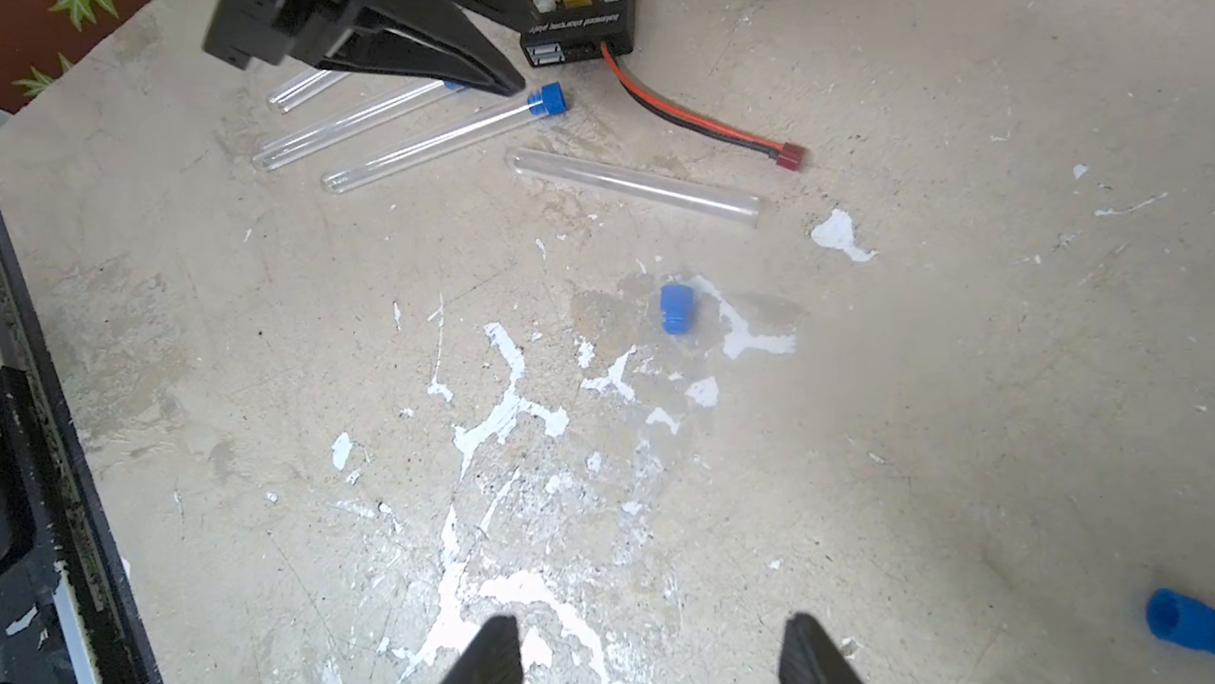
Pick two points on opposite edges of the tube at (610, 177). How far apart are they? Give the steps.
True span ~ 15.1 cm
Edges: (508, 154), (760, 212)
Apparent span = sqrt((760 - 508)**2 + (212 - 154)**2) = 259 px
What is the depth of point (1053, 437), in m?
0.230
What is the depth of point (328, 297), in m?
0.335
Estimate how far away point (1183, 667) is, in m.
0.198
